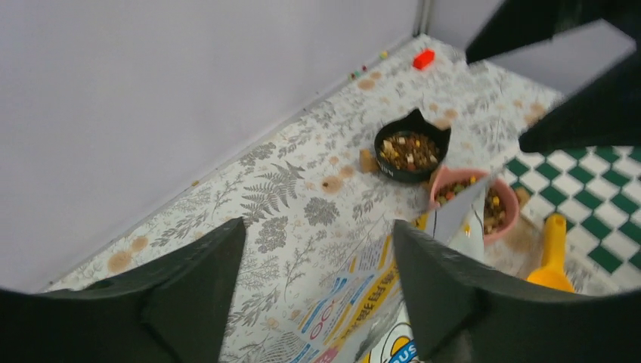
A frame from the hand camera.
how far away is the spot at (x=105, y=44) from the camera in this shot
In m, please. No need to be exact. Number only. 0.41
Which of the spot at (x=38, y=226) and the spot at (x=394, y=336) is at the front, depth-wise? spot at (x=394, y=336)
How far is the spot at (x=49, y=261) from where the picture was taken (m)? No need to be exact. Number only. 0.53
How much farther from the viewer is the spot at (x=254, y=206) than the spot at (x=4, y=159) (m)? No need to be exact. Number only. 0.18
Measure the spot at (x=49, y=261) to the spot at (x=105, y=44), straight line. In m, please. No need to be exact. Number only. 0.37
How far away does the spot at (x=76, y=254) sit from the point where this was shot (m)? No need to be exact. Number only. 0.55
